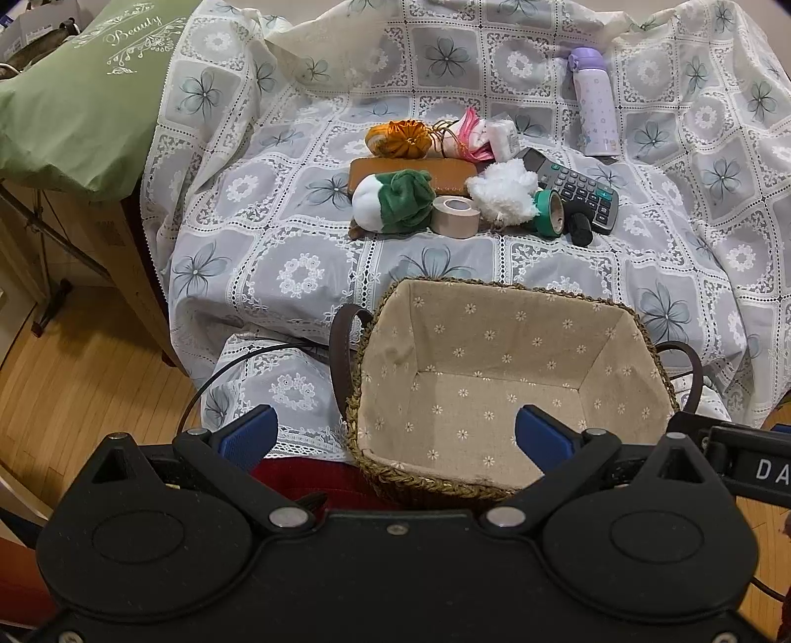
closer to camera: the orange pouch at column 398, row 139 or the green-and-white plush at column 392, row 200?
green-and-white plush
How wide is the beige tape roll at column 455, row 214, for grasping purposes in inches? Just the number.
2
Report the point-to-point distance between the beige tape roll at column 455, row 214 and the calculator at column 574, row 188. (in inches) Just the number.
8
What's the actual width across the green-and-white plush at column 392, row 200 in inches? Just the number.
3
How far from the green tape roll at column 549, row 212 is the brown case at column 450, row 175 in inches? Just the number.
5
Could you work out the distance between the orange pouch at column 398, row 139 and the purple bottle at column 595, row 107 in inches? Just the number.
13
